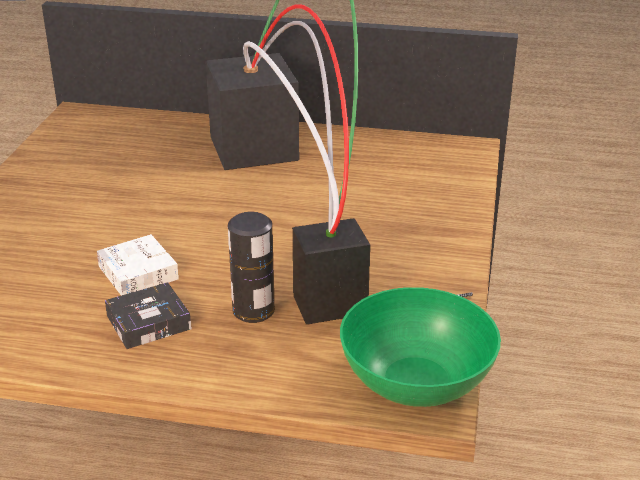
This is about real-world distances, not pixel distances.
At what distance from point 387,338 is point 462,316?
0.092 m

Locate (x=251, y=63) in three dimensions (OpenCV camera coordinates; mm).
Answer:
(-109, -280, 1565)

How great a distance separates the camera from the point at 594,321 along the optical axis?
2255 mm

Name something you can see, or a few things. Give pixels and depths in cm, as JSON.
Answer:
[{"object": "bowl", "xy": [419, 345], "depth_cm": 117.1}, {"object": "can", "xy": [251, 266], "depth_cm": 117.2}]

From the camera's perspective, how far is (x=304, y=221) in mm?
1426

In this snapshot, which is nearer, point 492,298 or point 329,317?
point 329,317

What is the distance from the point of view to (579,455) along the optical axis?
6.226 ft

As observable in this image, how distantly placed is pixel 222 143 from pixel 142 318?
0.425 m

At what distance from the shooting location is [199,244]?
1374 millimetres

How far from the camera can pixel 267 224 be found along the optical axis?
1.163 m

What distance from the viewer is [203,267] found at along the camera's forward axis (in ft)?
4.349

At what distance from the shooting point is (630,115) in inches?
124.95

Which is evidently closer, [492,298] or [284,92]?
[284,92]

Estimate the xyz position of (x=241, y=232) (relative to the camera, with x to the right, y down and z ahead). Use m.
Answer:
(-0.092, -0.009, 1.151)

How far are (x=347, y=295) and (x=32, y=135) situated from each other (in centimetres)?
72.4

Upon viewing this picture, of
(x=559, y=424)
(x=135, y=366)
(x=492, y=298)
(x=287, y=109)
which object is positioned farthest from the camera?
(x=492, y=298)

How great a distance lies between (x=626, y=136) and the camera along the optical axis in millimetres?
3047

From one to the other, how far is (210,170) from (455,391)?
663 millimetres
